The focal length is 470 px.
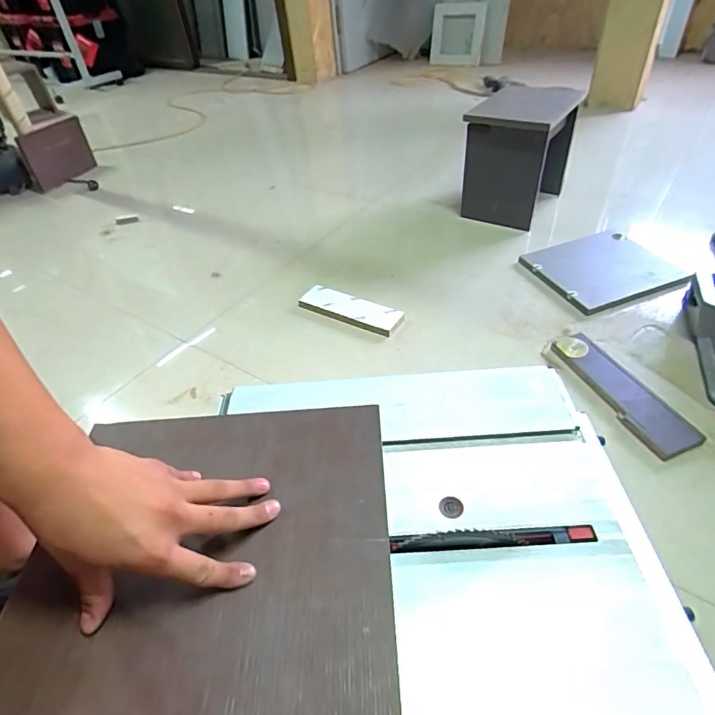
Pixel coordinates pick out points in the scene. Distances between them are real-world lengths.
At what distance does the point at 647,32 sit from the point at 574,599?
92.22 inches

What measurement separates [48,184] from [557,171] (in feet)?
6.091

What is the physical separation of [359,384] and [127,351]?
77.9 cm

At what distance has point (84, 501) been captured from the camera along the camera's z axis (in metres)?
0.303

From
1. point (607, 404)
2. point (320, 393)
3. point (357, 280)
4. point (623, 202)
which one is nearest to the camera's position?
point (320, 393)

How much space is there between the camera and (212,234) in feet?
4.957

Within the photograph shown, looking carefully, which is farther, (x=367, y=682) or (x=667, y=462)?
(x=667, y=462)

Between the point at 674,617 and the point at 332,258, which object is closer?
the point at 674,617

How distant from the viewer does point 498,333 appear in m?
1.005

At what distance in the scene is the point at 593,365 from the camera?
3.022 ft

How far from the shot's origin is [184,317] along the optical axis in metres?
1.187

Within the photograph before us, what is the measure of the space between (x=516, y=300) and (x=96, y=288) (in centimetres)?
114.1

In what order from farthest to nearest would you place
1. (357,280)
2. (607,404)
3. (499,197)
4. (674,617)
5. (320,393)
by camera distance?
(499,197)
(357,280)
(607,404)
(320,393)
(674,617)

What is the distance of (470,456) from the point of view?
452 mm

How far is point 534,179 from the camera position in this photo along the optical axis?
1265mm

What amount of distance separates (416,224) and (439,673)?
1388 mm

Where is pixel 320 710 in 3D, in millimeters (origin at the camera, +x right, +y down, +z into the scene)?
(-24, 227, 301)

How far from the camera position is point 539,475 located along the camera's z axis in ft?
1.405

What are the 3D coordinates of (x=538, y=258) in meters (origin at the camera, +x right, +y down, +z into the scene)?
(0.465, -0.255, 1.199)

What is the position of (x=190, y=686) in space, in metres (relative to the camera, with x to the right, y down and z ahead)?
(-0.113, 0.224, 0.317)

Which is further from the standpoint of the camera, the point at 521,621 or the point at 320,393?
the point at 320,393

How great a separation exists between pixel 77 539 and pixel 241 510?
117 mm

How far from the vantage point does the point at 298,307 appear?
1144 millimetres
